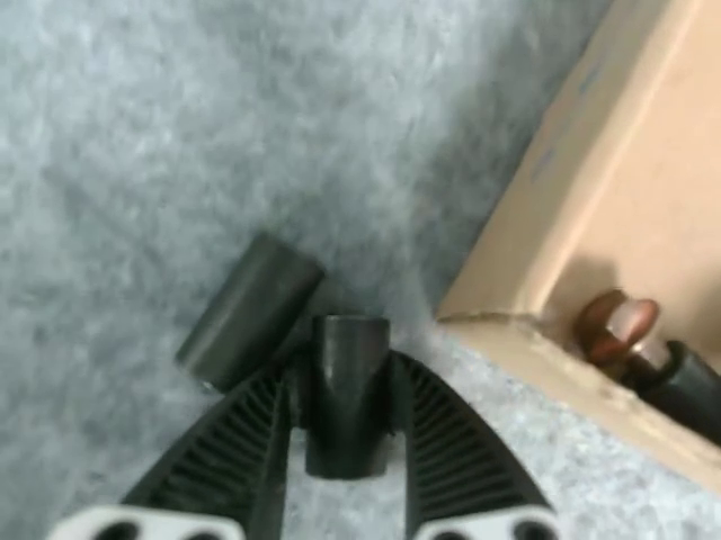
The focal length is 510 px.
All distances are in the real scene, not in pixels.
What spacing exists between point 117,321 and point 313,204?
2.08 inches

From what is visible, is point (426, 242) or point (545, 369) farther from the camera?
point (426, 242)

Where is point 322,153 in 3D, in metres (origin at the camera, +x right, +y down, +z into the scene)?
(-0.013, -0.030, 0.128)

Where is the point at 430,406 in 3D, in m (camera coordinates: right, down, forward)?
(0.012, 0.028, 0.104)

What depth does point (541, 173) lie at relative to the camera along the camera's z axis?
106 mm

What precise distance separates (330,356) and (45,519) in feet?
0.235

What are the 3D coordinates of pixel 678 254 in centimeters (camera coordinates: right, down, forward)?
(8.1, -0.4, 13.5)

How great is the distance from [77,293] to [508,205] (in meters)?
0.101

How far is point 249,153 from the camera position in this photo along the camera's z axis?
126mm

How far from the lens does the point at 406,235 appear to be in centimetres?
12.8

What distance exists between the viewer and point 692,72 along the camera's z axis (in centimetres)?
14.3

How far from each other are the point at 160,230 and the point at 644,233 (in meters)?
0.123

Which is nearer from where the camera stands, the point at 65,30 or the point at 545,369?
the point at 545,369

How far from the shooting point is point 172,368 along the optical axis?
0.117m

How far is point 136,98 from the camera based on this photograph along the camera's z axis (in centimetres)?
12.4

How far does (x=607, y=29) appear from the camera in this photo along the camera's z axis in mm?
126

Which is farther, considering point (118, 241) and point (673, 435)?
point (118, 241)

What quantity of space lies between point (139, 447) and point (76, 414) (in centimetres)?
1.6

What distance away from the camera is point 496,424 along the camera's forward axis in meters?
0.124

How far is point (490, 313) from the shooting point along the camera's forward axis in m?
0.088
